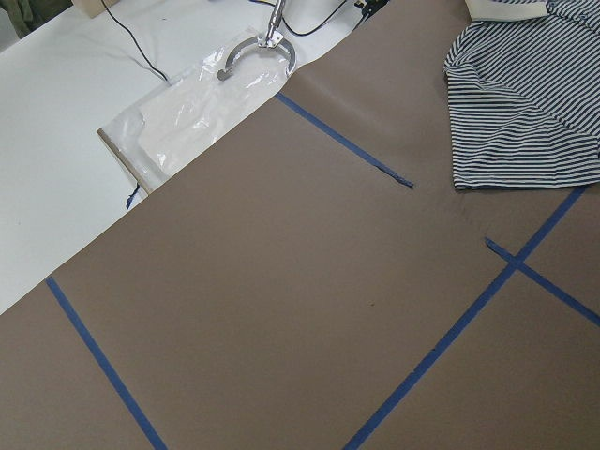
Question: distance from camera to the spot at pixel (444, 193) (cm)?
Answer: 53.2

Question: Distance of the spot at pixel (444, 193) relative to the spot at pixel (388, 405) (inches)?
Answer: 10.1

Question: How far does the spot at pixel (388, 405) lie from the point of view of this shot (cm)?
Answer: 43.2

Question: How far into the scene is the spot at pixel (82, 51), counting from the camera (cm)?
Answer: 92.9

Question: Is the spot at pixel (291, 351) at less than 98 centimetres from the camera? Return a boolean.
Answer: True

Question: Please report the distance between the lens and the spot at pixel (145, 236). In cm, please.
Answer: 56.4

